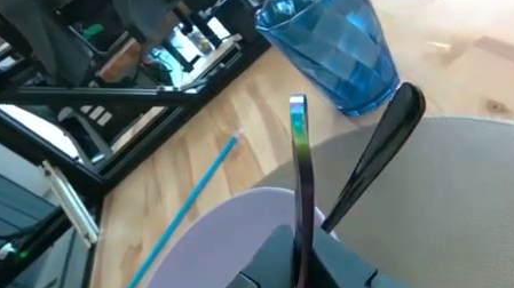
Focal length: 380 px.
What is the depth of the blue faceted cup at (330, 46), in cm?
28.1
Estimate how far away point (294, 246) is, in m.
0.092
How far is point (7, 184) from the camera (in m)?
3.320
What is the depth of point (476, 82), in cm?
27.5
